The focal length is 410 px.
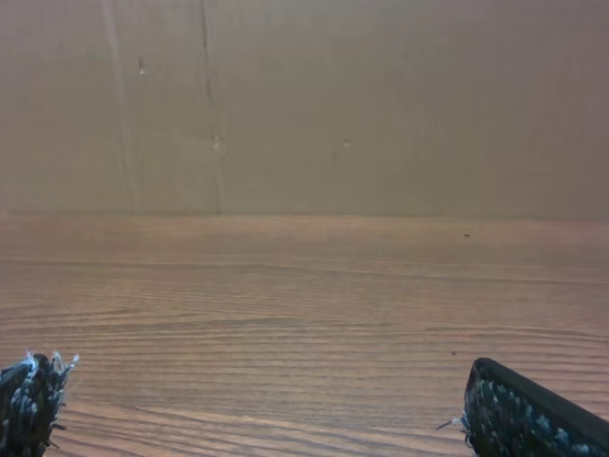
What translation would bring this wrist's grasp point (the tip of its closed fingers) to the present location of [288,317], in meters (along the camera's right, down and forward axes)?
(-0.008, 0.056, 0.322)

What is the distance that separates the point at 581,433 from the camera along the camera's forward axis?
0.223 ft

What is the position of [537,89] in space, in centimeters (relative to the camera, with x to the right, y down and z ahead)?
(30.1, -18.1, 56.0)

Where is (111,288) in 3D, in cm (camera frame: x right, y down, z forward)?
(-22.5, 7.0, 46.0)

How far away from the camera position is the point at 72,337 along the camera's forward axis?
0.384 m

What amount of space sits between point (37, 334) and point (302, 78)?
44.7cm

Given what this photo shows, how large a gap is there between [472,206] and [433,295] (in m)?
0.233

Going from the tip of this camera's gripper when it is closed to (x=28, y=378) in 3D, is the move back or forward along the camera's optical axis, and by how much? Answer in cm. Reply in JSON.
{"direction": "back", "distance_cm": 1.7}

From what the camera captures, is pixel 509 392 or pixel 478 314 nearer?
pixel 509 392

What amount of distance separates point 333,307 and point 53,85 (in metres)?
0.527

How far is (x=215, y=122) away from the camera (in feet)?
1.960

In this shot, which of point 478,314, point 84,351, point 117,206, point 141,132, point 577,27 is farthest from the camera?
point 117,206

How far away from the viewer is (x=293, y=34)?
0.546m

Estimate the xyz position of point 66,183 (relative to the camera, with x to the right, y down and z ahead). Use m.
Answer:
(-0.395, -0.075, 0.649)

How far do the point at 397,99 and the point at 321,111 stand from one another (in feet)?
0.341

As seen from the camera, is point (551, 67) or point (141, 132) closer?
point (551, 67)

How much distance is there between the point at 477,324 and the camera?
1.340ft

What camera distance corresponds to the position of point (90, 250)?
54.5cm

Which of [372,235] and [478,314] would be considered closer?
[478,314]

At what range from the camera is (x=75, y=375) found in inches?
13.36

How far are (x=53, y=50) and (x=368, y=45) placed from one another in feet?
1.473

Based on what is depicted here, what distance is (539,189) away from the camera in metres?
0.614

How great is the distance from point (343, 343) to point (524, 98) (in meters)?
0.417

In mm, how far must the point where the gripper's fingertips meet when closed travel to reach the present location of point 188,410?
253

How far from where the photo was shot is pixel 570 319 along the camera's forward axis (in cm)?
41.6

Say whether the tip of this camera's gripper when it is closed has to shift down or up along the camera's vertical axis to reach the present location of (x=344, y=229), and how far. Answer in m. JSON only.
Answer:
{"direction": "up", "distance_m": 0.034}

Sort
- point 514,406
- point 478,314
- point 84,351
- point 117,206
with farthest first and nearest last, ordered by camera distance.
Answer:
point 117,206 → point 478,314 → point 84,351 → point 514,406
